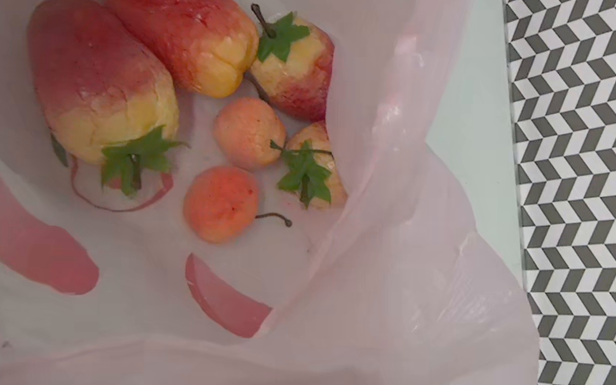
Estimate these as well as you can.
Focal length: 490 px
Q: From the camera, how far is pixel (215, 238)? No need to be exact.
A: 331mm.
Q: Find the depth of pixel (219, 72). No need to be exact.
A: 319mm.
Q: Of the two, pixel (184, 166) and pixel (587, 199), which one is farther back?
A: Pixel (587, 199).
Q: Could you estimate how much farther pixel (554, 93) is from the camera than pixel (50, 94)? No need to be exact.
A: 226mm.
